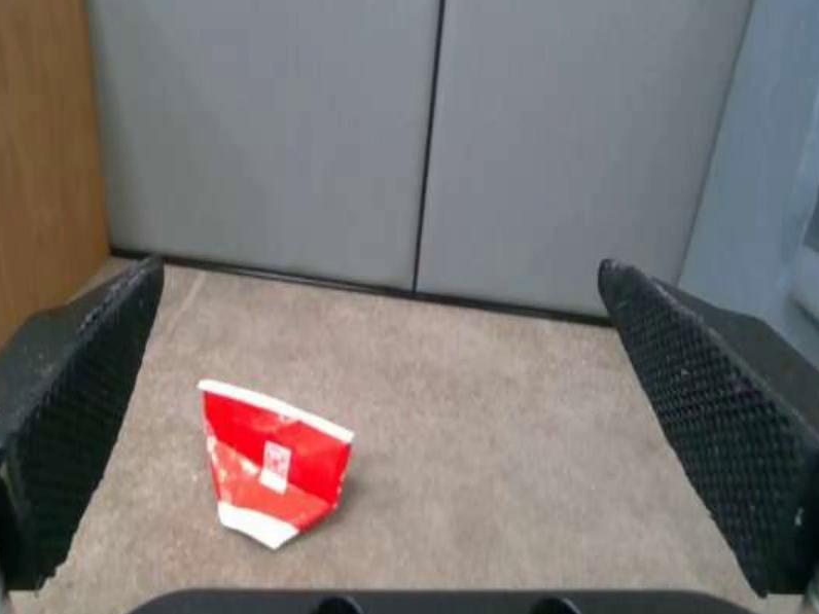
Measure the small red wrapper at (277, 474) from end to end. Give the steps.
Real size ≈ 14.0 cm
Edges: (208, 453), (340, 493)
Size in the image = √((340 − 208)² + (493 − 453)²) = 138 px
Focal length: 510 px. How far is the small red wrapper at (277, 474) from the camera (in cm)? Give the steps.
Distance = focal length × real size / size in the image = 510 × 14.0 / 138 = 51.7 cm
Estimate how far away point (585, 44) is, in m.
0.703
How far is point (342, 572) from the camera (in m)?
0.471
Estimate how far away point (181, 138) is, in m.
0.851
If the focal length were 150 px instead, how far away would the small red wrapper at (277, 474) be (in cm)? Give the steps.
Distance = focal length × real size / size in the image = 150 × 14.0 / 138 = 15.2 cm
